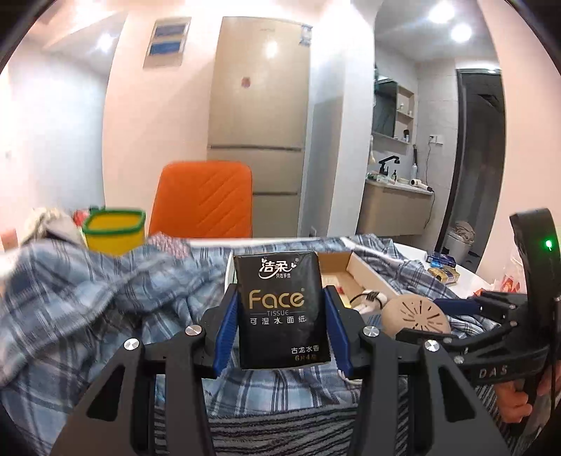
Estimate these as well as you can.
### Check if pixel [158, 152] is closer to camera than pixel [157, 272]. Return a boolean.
false

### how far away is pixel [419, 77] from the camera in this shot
1503mm

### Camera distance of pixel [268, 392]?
177mm

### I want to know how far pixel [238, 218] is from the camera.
659mm

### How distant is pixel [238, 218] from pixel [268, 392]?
539mm

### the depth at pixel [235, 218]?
661mm

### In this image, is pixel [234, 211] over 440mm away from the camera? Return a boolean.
true

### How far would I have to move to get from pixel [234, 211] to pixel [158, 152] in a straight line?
1121mm

